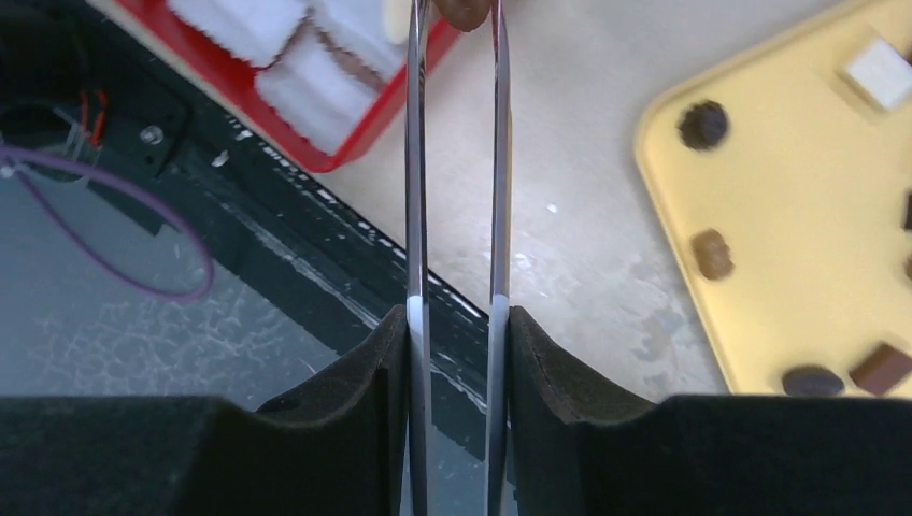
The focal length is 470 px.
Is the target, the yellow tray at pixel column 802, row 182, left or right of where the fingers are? right
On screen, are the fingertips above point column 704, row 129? no
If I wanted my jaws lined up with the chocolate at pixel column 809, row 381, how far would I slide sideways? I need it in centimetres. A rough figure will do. 25 centimetres right
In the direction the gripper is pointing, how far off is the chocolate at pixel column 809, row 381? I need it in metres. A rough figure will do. approximately 0.06 metres
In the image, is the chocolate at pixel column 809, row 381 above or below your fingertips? below
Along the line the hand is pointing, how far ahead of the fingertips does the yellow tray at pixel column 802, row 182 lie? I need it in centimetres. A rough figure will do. approximately 15 centimetres
